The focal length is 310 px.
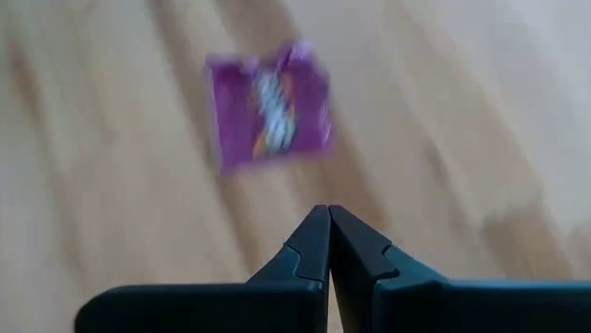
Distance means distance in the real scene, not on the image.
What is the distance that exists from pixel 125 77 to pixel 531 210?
26.6 cm

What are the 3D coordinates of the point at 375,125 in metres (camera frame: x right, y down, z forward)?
(0.049, -0.025, 0.190)

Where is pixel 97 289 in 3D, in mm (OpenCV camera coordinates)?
(-118, 73, 185)

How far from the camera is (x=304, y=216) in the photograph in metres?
0.184

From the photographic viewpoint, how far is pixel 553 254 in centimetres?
16.9

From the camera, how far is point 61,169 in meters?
0.201

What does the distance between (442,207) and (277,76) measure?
5.08 inches

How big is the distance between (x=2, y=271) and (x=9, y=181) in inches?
2.18

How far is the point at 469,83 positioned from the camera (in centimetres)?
19.0

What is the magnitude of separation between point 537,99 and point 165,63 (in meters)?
0.239

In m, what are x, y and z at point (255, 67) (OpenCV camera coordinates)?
(-0.026, -0.065, 0.203)

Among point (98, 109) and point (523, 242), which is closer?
point (523, 242)

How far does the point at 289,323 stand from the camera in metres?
0.036

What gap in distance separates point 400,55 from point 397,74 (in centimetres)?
1.3

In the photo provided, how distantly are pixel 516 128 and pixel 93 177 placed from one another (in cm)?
26.4

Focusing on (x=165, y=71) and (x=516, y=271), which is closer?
(x=516, y=271)

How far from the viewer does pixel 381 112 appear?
19.1cm

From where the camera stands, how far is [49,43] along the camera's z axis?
21.8cm

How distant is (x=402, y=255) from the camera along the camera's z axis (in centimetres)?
6.9

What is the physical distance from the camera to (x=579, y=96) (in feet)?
0.601

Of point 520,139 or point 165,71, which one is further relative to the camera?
point 165,71
